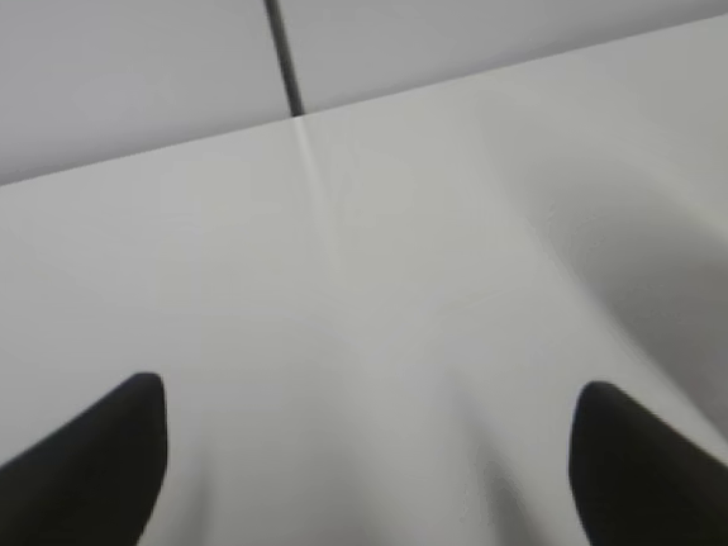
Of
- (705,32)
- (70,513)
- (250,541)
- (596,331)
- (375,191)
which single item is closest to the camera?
(70,513)

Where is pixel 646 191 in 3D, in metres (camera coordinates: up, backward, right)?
(0.041, -0.314, 0.143)

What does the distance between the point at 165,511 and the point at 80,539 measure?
4.34 inches

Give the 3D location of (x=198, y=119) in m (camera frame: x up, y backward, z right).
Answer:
(0.095, -0.383, -0.103)

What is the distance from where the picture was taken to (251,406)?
21.7cm

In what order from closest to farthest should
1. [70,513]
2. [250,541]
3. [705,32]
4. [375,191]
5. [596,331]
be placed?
[70,513]
[250,541]
[596,331]
[375,191]
[705,32]

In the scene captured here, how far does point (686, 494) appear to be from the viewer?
8.4 centimetres

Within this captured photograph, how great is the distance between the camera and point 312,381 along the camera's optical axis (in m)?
0.22

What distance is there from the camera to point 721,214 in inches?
11.86

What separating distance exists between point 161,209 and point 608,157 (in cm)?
24.0

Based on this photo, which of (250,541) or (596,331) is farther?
(596,331)

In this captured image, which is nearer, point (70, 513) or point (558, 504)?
point (70, 513)

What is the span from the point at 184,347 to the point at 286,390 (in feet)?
0.15

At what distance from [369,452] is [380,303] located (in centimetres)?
6.9

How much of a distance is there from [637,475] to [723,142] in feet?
1.06

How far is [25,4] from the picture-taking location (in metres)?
0.32

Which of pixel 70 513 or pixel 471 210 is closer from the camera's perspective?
pixel 70 513

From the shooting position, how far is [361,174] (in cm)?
33.5

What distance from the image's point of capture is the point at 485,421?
0.692 ft

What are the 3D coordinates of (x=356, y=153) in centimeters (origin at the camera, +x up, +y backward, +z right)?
(6.8, -35.2, -0.4)

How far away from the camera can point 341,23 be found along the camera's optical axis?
38.6 cm

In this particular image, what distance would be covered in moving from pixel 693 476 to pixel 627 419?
1.6 centimetres

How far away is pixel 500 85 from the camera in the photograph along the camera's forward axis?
1.388 feet
